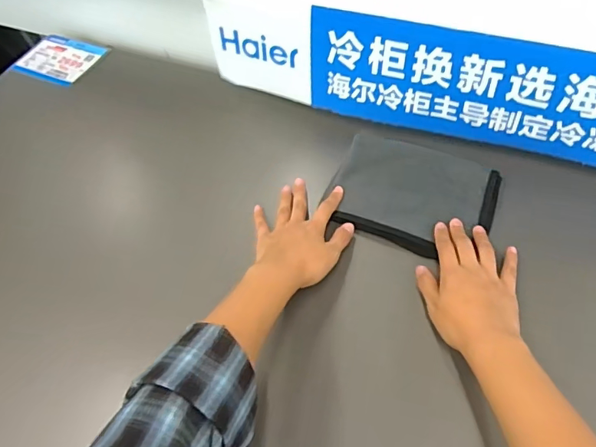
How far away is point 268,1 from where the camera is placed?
582mm

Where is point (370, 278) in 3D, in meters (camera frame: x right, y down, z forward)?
(0.084, 0.059, 0.525)

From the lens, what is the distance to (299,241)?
19.94 inches

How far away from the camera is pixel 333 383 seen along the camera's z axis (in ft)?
1.562

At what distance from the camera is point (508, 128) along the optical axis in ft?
1.789

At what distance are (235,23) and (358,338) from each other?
0.449m

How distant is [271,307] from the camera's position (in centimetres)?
43.5

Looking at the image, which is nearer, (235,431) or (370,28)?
(235,431)

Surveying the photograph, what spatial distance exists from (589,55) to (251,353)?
0.451 metres

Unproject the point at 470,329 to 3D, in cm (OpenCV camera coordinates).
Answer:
(15.6, 9.2, 41.8)

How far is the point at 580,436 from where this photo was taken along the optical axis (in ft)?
1.062

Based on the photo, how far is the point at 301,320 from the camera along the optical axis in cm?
51.3

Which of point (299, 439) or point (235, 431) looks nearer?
point (235, 431)

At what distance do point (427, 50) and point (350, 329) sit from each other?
1.088ft

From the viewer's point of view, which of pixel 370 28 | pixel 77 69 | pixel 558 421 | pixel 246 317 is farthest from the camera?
pixel 77 69

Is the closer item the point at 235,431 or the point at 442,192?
the point at 235,431

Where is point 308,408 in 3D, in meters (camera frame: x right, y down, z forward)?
(0.013, 0.172, 0.468)

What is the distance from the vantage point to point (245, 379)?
369 mm

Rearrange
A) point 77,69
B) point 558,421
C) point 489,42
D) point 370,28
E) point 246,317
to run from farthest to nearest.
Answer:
point 77,69
point 370,28
point 489,42
point 246,317
point 558,421

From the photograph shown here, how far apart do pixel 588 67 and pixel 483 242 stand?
0.728 ft

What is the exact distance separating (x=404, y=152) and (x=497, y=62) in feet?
0.513

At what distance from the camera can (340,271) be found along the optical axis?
1.765 ft

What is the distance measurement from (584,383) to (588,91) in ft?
2.124
